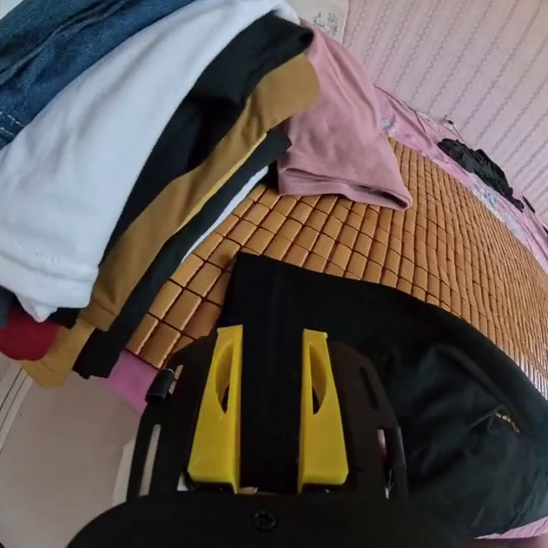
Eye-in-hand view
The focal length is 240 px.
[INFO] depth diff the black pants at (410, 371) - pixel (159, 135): 12.8 cm.
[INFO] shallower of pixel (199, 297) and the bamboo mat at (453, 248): Pixel (199, 297).
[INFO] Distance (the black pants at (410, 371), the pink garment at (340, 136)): 32.1 cm.
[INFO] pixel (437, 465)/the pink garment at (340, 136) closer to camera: Pixel (437, 465).
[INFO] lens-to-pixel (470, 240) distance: 45.9 cm.
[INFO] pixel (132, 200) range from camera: 10.7 cm.
